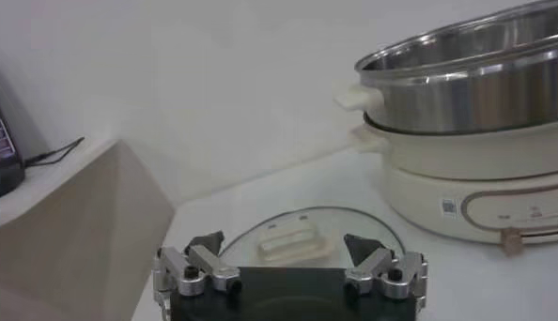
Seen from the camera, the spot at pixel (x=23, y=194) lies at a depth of 0.433 m.
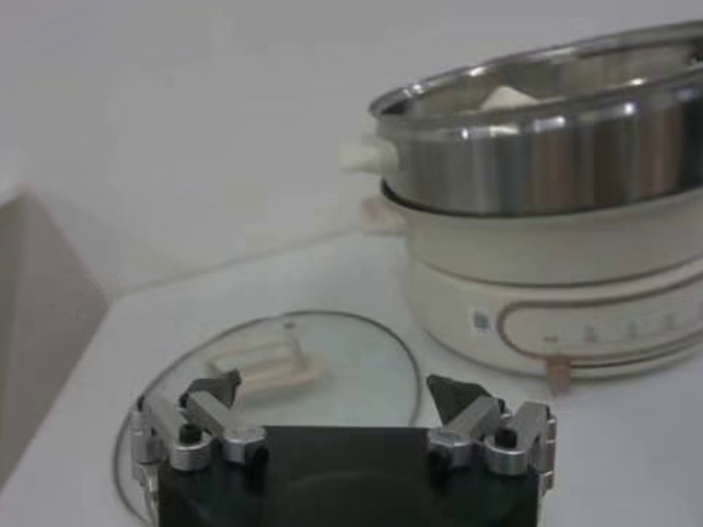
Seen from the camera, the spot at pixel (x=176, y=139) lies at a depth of 0.663 m.
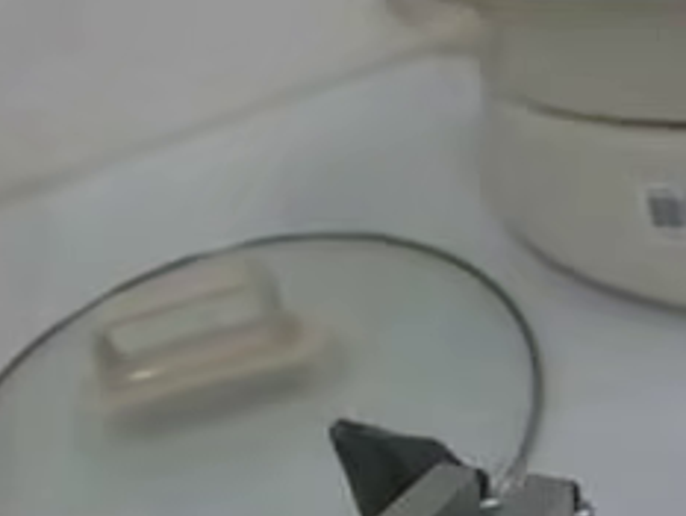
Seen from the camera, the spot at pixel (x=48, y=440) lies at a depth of 0.464 m.
